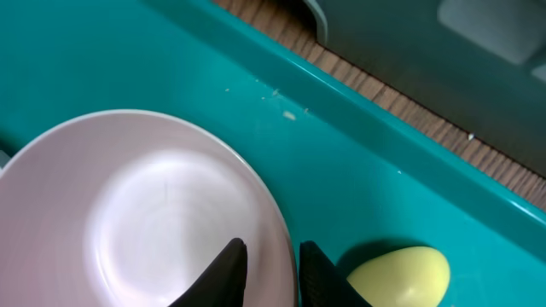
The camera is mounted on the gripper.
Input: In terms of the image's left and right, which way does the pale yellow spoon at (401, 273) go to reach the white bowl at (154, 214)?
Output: left
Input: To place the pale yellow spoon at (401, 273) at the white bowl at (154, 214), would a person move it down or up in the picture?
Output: up
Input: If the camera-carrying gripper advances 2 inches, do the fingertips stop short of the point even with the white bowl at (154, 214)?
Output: No.
